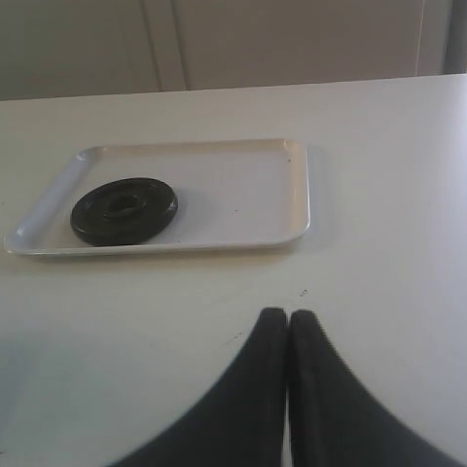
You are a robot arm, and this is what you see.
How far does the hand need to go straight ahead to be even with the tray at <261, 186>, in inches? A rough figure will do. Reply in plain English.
The along-axis distance from the fingertips to the tray at <261, 186> works out to 14 inches.

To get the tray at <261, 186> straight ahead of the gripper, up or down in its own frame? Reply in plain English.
To aim directly at the tray at <261, 186>, the end effector must shift, in its own frame, down.

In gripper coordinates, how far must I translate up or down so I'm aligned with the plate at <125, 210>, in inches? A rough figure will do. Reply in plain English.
In the tool frame, the vertical correction needed to align with the plate at <125, 210> is 3 inches down.

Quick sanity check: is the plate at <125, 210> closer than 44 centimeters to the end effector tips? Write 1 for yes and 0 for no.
1

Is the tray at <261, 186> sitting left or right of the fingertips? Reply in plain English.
Relative to the end effector, the tray at <261, 186> falls on the left.

